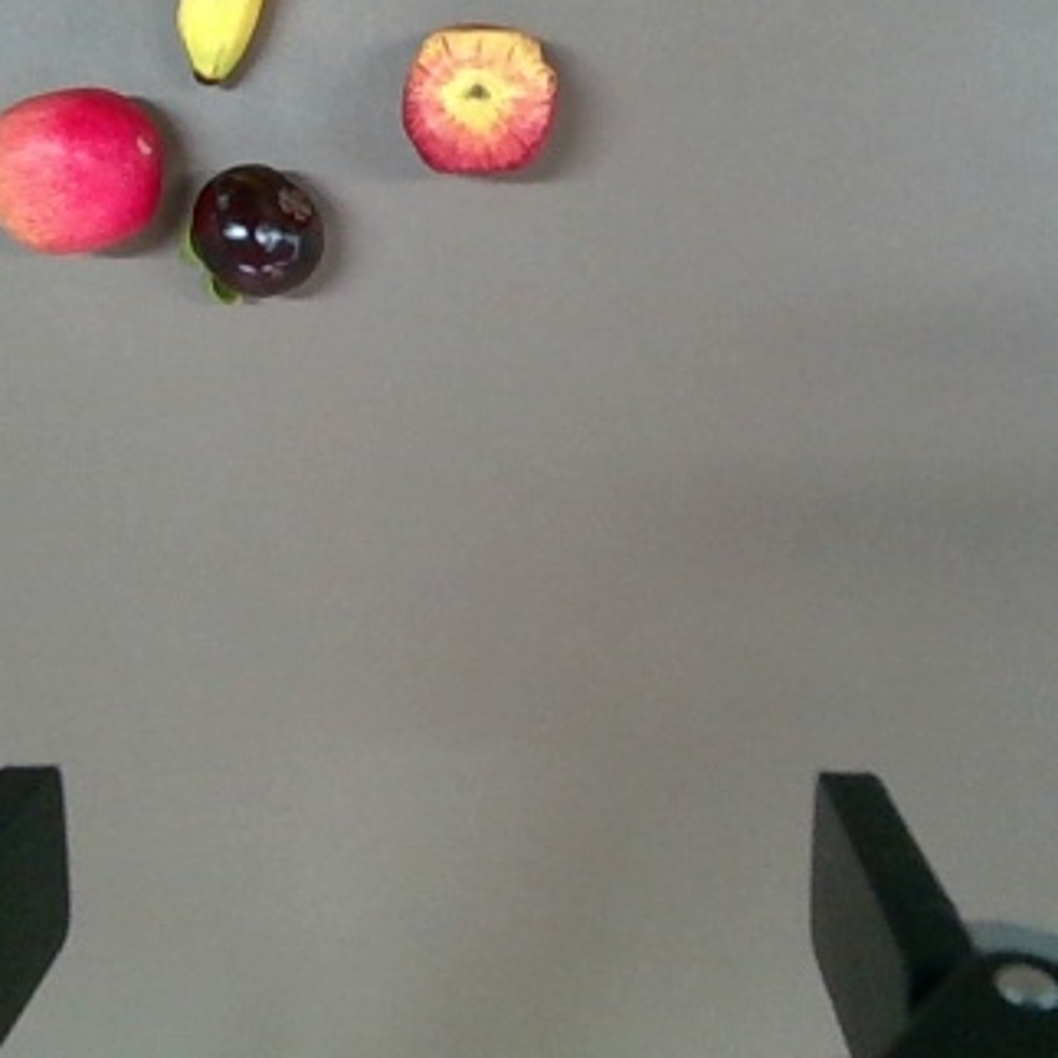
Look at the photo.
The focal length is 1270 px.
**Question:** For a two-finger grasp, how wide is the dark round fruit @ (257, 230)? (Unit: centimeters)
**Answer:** 5.8 cm.

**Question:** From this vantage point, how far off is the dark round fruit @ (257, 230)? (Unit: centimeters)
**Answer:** 56.3 cm.

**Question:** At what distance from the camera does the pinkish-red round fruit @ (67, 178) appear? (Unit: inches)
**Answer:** 21.5 in.

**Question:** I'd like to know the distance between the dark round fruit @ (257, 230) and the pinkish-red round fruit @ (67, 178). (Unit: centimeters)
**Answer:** 8.3 cm.

